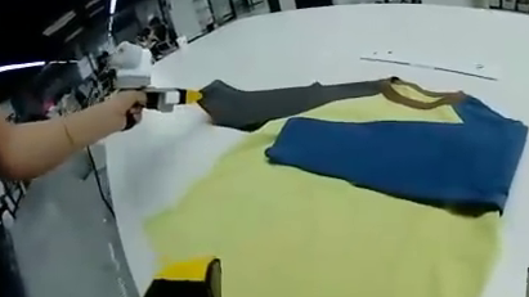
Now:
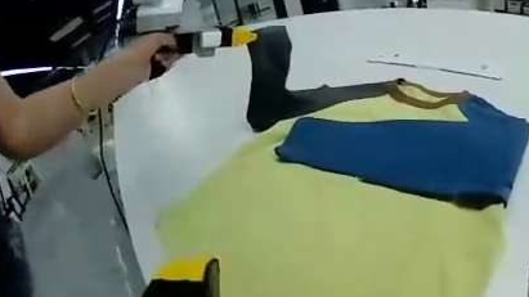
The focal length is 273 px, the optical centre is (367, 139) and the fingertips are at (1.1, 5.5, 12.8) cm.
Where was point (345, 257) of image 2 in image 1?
[337, 264]
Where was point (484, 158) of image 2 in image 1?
[479, 162]
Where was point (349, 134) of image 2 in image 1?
[341, 135]
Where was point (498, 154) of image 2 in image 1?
[494, 158]
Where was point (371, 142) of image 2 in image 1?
[363, 144]
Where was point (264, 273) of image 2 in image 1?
[256, 278]
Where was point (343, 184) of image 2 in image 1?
[334, 188]
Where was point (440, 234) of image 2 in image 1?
[434, 240]
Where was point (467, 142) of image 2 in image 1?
[462, 144]
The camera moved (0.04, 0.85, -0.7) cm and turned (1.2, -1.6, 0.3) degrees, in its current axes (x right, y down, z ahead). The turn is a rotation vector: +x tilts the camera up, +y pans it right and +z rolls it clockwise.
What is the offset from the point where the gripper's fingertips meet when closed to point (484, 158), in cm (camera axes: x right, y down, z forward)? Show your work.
Match in image 1: (479, 162)
Lens distortion: small
Corrected for the turn = (479, 162) rotated by (-1.2, 1.6, -0.3) degrees = (488, 167)
Disparity in y = 167 - 158 = 9 px, too small to triangulate
Estimated depth ≈ 27.5 cm
Right of the camera ≈ 12.6 cm
Down from the camera ≈ 2.1 cm
Offset = (right, down, depth) - fingertips = (12.6, 2.1, 27.5) - (1.1, 5.5, 12.8) = (11.5, -3.4, 14.7) cm
Is that point where the fingertips would close? no
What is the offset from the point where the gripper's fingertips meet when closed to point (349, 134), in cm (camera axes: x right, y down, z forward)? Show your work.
Match in image 1: (341, 135)
Lens distortion: small
Corrected for the turn = (341, 135) rotated by (-1.2, 1.6, -0.3) degrees = (349, 141)
Disparity in y = 141 - 134 = 7 px, too small to triangulate
Estimated depth ≈ 35.8 cm
Right of the camera = (x - centre x) * depth / focal length = (349 - 367) * 35.8 / 273 = -2.4 cm
Down from the camera = (y - centre y) * depth / focal length = (134 - 139) * 35.8 / 273 = -0.7 cm
Offset = (right, down, depth) - fingertips = (-2.4, -0.7, 35.8) - (1.1, 5.5, 12.8) = (-3.5, -6.2, 23.0) cm
Is that point where the fingertips would close? no
